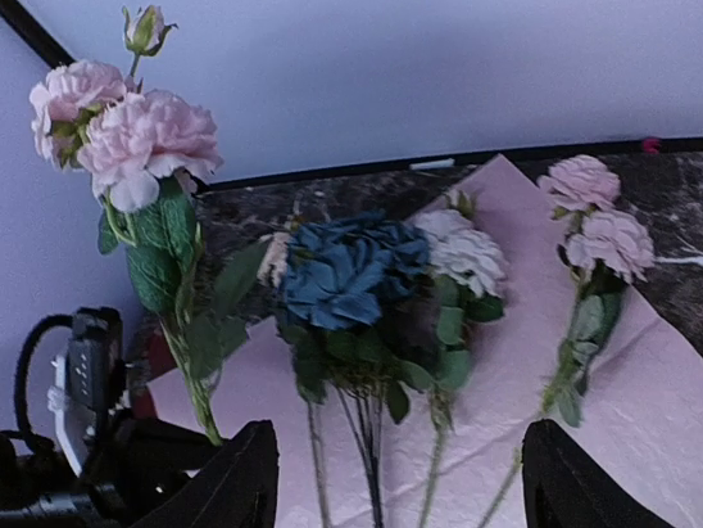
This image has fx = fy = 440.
Query: Does dragging the paper seen at <665, 429> rightward take it away from the middle of the image?
Result: Yes.
Query: Mirror this picture across its horizontal midline: is the bouquet seen at <144, 144> now right or left of centre?
Result: Left.
Query: Would a rule saying the gripper must be to the right of the bouquet seen at <144, 144>, in the camera's view, be satisfied?
Result: Yes.
Query: If you cut the picture in two and binned the half with the part of the paper seen at <665, 429>, which half, right or left, did you bin?
Result: Right.
